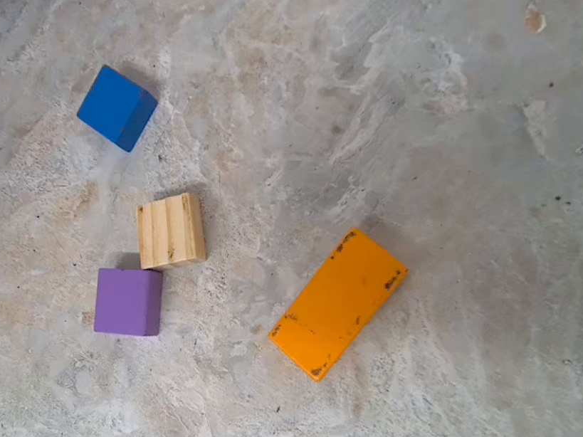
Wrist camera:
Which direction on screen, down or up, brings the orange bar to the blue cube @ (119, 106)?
Up.
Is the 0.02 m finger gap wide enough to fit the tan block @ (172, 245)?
No.
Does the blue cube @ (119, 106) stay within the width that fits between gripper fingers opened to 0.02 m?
No.
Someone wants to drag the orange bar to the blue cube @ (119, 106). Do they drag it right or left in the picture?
Left.
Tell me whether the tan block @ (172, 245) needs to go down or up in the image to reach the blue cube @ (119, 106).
Up.
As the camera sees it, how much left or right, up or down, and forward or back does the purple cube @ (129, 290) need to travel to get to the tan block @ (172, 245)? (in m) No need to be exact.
Right by 0.02 m / up by 0.02 m / back by 0.00 m.
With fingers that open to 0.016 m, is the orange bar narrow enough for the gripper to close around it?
No.
